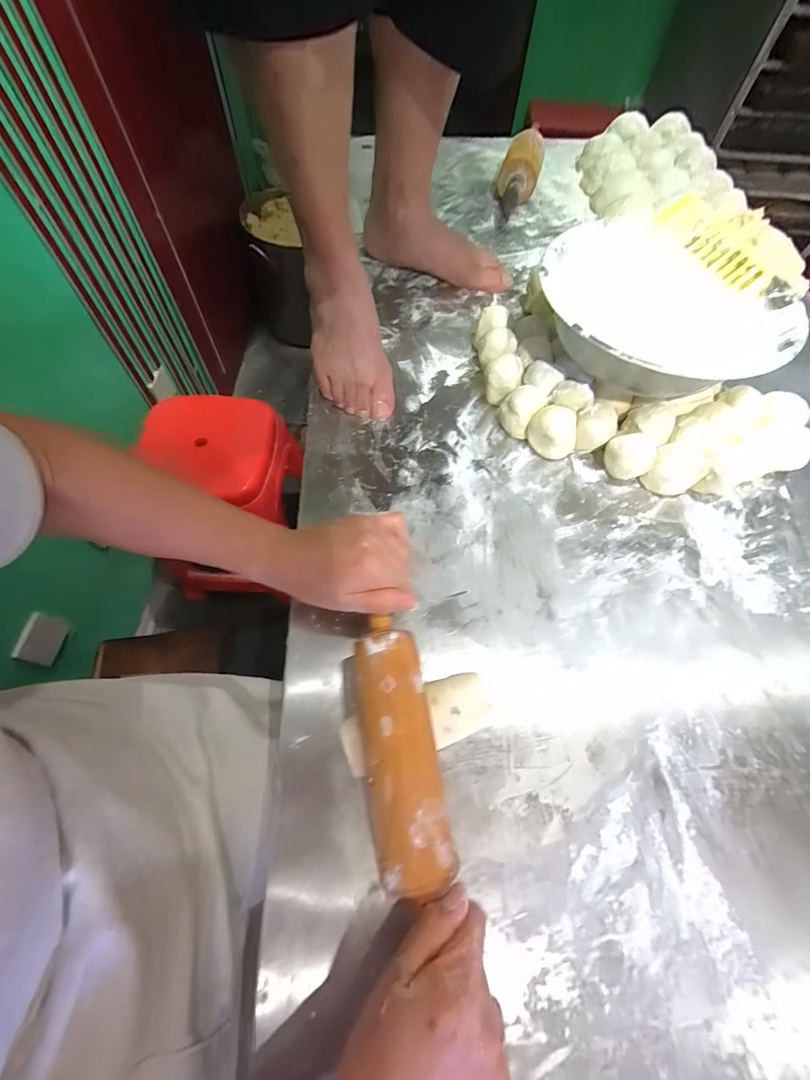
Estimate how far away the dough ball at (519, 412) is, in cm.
51.1
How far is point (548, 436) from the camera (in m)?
0.471
